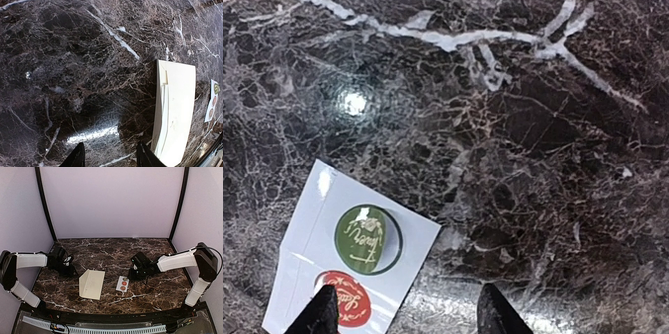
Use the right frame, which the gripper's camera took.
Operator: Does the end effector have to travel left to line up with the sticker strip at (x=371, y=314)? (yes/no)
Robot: yes
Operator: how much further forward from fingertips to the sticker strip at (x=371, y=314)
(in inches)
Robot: 1.2
